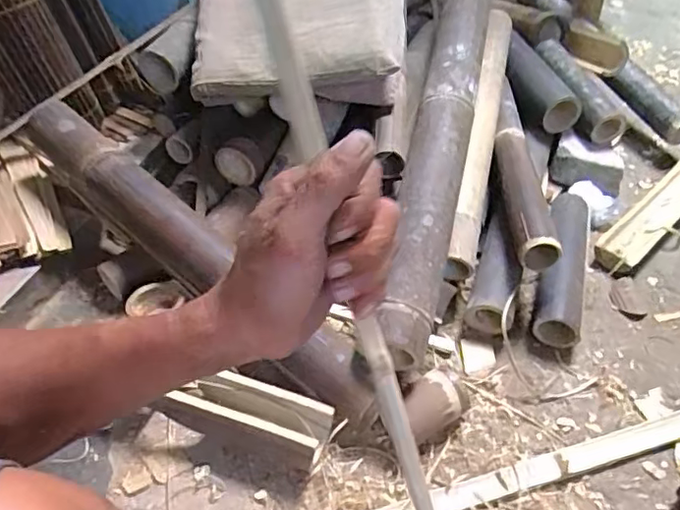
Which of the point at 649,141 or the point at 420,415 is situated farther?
the point at 649,141

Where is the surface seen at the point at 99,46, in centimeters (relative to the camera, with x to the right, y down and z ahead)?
(-42.6, -37.0, 102.3)

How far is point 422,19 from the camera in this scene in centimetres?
115.9

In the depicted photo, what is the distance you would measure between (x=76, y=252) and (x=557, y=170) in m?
0.795

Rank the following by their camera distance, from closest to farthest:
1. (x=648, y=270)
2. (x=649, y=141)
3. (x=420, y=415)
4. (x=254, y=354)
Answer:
(x=254, y=354), (x=420, y=415), (x=648, y=270), (x=649, y=141)

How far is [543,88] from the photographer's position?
104.5 cm

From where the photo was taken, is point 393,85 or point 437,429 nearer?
point 437,429

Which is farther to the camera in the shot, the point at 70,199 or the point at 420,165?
the point at 70,199

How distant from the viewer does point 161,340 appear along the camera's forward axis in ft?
1.000

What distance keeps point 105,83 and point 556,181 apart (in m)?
0.799

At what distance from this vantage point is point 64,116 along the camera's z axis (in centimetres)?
80.5

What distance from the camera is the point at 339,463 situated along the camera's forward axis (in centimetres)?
67.5

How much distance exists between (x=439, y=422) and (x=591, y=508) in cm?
19.3

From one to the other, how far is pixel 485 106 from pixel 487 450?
523 mm

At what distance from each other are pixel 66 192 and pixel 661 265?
36.74 inches

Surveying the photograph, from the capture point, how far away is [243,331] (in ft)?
0.975

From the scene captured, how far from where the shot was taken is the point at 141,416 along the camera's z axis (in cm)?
69.5

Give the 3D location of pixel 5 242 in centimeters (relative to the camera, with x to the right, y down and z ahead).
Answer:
(-45.0, -1.7, 78.0)

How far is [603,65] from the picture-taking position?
1061mm

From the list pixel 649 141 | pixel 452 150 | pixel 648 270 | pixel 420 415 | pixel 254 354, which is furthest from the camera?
pixel 649 141

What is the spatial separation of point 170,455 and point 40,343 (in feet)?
1.349

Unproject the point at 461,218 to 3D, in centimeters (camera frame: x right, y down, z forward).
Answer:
(17.4, -5.2, 81.0)

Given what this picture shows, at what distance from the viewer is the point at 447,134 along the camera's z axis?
0.793m
